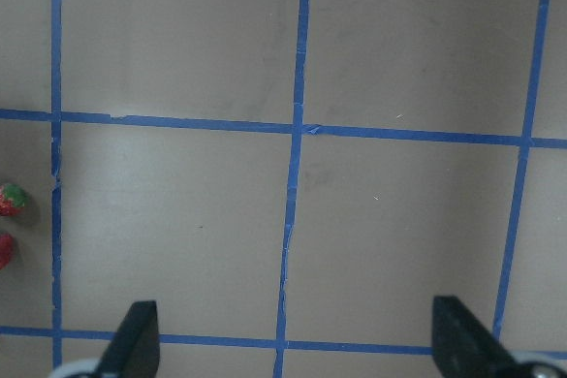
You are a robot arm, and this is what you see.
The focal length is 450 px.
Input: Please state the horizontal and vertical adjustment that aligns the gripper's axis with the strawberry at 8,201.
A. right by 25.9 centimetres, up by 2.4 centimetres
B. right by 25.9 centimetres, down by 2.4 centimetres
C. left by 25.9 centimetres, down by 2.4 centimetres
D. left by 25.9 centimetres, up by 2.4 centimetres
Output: C.
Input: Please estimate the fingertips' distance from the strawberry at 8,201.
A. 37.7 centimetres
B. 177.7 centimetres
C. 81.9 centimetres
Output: A.
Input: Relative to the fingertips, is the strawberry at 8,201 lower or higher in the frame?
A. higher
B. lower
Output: A.
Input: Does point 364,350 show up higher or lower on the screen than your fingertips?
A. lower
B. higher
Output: A.
